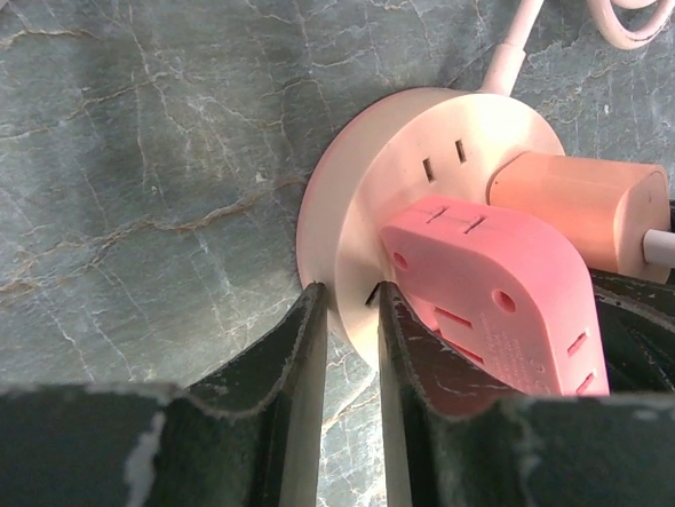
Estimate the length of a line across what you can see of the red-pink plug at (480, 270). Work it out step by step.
Actual span ≈ 6.3 cm
Endpoints: (404, 211), (604, 366)
Span in the image = sqrt((604 - 404)^2 + (366 - 211)^2) = 253 px
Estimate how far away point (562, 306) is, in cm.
10.6
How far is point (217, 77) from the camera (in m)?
0.136
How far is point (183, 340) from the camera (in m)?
0.154
